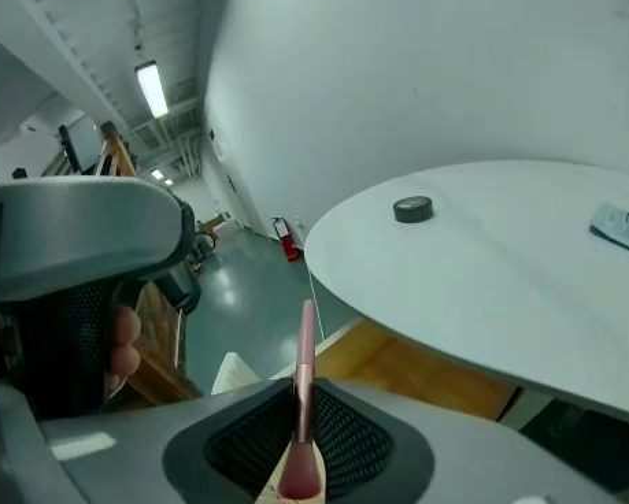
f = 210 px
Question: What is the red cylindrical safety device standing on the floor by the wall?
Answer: Extinguisher

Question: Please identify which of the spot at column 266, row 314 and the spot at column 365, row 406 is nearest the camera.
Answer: spot at column 365, row 406

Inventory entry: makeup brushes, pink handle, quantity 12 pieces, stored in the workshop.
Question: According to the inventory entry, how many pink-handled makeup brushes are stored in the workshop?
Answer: 12 pieces

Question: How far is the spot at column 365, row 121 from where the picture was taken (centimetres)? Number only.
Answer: 72.2

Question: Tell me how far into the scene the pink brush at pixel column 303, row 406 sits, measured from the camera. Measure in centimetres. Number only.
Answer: 9.1

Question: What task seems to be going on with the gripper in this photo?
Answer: A gripper seems to be holding a pink-handled brush near a white round-edged table, perhaps to pick it up or place it.

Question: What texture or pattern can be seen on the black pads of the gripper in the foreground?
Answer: The black pads have a fine mesh-like pattern of small perforations or dimples.

